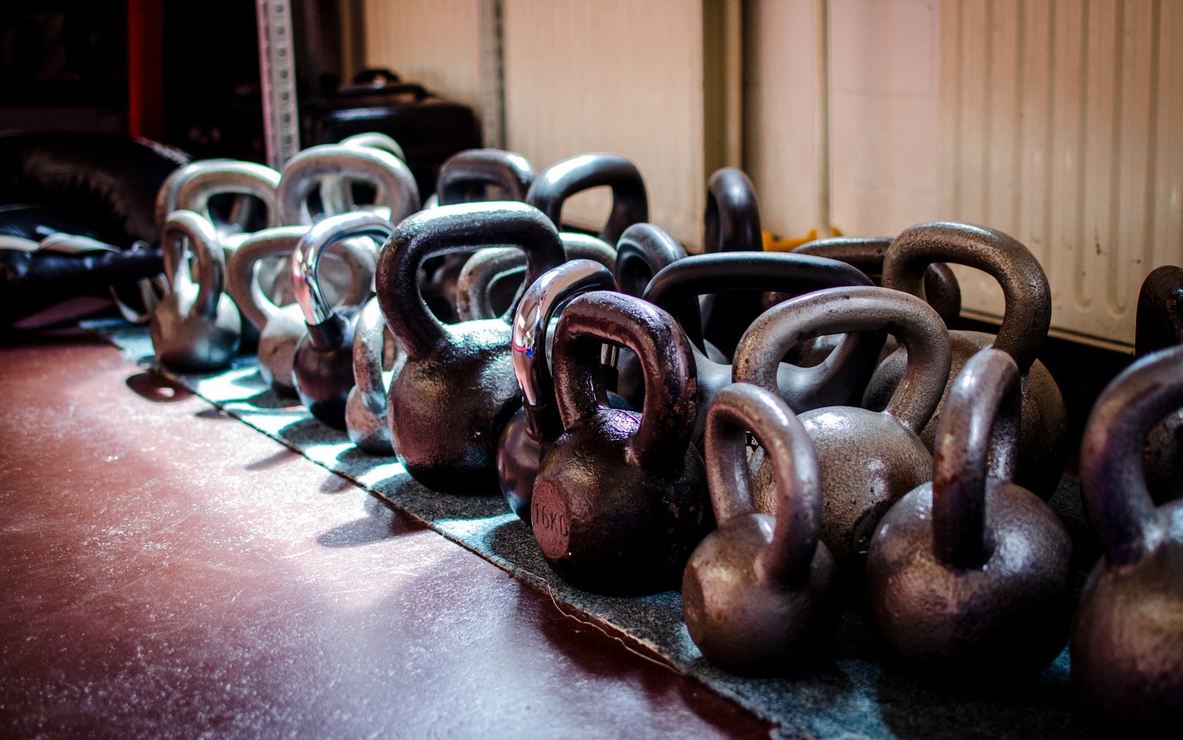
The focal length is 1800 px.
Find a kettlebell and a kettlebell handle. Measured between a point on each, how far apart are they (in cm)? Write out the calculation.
Kettlebell: at (974, 547), depth ≈ 135.0 cm
Kettlebell handle: at (851, 320), depth ≈ 156.4 cm
Offset across the image ≈ 18.6 cm
Depth offset = 156.4 - 135.0 = 21.4 cm
Distance = √(offset across the image² + depth offset²) = √(18.6² + 21.4²) = 28.4 cm
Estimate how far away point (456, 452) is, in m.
1.808
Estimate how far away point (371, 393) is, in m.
1.955
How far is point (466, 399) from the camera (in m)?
1.796
